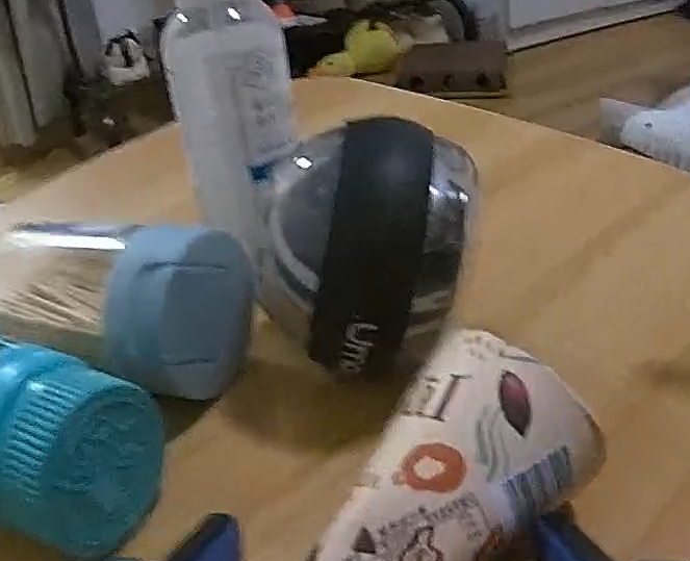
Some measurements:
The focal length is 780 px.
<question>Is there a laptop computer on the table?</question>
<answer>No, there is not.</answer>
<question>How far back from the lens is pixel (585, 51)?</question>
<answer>2035 millimetres</answer>
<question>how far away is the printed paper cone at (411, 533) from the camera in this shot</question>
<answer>142 millimetres</answer>
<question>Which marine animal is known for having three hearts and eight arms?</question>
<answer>The octopus is known for having three hearts and eight arms.</answer>
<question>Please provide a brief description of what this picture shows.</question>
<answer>The picture shows a wooden table holding several containers, a rounded black and silver object, and a printed item, with assorted household clutter in the background.</answer>
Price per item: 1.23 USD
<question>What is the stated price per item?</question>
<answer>The stated price per item is 1.23 USD.</answer>
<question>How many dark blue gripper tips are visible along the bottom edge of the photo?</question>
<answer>Two gripper tips.</answer>
